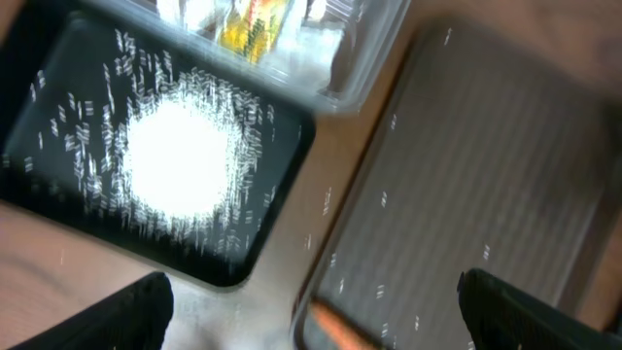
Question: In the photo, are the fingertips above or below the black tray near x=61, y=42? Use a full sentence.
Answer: The fingertips appear below the black tray near x=61, y=42 in the photo.

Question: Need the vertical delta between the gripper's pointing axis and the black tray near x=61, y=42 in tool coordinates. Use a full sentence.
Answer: On the wrist cam picture, the black tray near x=61, y=42 is away from where the fingers aim, vertically, by 5.5 centimetres up.

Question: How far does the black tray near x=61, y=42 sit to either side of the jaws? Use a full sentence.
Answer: The sideways correction needed to align the end effector with the black tray near x=61, y=42 is 24.3 centimetres left.

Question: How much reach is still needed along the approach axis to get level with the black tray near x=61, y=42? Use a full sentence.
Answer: For the fingertips to be even with the black tray near x=61, y=42, the arm must advance 25.6 centimetres.

